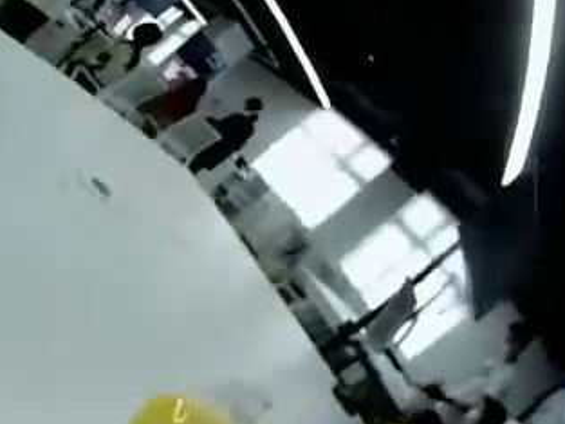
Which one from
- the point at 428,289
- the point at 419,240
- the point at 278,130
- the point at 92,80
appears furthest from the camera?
the point at 278,130

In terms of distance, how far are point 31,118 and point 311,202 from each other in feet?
15.372

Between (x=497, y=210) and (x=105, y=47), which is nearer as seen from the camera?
(x=497, y=210)

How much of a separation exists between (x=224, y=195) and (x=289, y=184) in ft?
3.630

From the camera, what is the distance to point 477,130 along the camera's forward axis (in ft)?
10.756

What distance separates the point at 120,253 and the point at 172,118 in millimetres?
2896

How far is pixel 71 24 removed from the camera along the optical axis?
7.654 feet

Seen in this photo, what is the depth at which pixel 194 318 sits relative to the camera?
493 millimetres

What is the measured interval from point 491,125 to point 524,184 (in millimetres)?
2468

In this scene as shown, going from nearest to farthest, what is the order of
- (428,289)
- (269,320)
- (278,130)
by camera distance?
(269,320) → (428,289) → (278,130)

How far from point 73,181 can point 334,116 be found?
536.7 centimetres

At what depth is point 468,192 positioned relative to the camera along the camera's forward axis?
13.650ft

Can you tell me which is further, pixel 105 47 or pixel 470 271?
pixel 105 47

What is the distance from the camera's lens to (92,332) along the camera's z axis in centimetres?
28.5

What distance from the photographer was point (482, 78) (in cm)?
267.9

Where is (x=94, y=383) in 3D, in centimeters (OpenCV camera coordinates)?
(-13.8, 12.9, 24.1)

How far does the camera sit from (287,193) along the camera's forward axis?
5.236 meters

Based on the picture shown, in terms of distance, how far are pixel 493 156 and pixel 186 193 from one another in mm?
3300

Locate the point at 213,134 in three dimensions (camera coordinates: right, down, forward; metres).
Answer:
(-0.554, -0.654, 3.123)

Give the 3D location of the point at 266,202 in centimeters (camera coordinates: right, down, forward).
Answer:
(-20.4, -11.3, 488.0)

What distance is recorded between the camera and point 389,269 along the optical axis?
450.1 centimetres

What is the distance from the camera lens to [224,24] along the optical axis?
18.220ft

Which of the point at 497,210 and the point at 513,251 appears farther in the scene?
the point at 513,251
